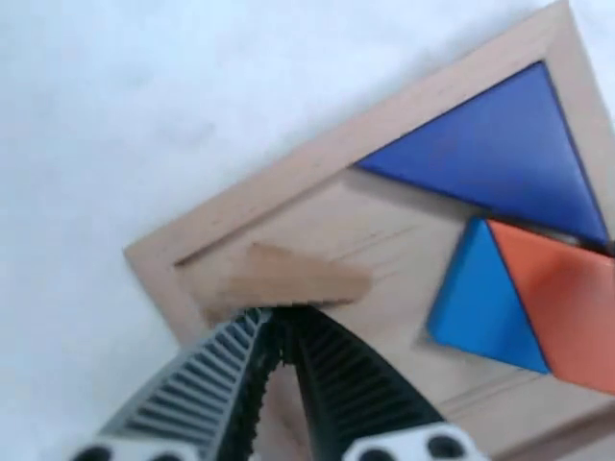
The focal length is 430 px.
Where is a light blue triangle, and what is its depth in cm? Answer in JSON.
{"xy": [476, 303], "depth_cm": 10.8}
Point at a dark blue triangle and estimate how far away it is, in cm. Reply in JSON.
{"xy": [500, 144], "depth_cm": 10.1}
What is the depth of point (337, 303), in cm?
11.7
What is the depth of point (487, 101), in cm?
9.9
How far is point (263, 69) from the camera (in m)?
0.105
